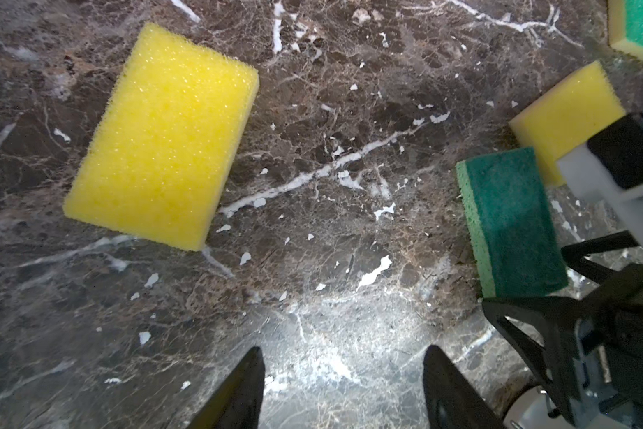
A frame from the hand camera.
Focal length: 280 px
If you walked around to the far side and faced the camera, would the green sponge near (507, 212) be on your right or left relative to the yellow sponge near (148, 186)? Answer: Left
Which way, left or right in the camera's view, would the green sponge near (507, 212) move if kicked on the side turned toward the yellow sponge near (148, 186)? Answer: Right
